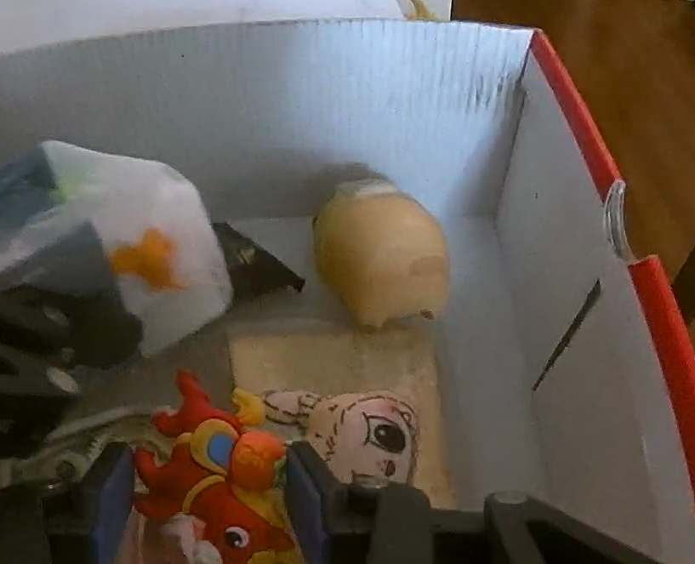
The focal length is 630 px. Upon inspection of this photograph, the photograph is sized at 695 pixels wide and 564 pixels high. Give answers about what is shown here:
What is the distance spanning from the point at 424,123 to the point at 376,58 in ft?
0.13

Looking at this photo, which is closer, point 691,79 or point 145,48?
point 145,48

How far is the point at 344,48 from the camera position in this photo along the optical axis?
0.755 feet

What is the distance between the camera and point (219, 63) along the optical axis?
0.23m

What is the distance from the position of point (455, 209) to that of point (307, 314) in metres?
0.09

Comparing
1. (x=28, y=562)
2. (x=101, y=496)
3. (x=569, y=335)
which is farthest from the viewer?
(x=569, y=335)

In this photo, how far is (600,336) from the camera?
0.19m

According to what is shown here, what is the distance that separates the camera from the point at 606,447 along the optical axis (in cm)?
18.0

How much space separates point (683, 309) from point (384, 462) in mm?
469

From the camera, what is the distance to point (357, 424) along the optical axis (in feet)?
0.60

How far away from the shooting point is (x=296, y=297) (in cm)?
27.0

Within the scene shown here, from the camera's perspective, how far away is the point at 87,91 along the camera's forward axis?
0.23 meters

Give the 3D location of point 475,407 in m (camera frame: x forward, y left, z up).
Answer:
(0.247, -0.052, -0.048)

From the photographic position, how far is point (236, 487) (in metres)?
0.12

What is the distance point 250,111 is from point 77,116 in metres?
0.07

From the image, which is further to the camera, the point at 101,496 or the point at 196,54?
the point at 196,54

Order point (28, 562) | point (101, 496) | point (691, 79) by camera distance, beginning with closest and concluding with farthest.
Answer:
point (28, 562), point (101, 496), point (691, 79)

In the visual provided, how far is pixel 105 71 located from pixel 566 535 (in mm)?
222

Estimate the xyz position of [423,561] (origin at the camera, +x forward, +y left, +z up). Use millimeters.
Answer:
(74, -11, -34)

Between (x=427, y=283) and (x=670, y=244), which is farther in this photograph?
(x=670, y=244)

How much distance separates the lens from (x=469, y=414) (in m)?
0.24

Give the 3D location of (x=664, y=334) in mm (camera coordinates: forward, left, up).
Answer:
(152, -84, -12)

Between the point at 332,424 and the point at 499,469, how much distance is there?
8.6cm
